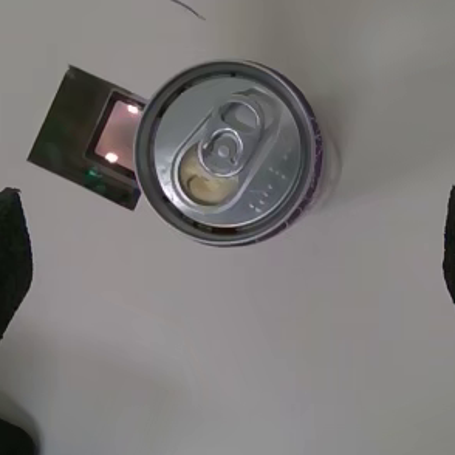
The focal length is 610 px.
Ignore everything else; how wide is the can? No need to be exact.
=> 6 centimetres
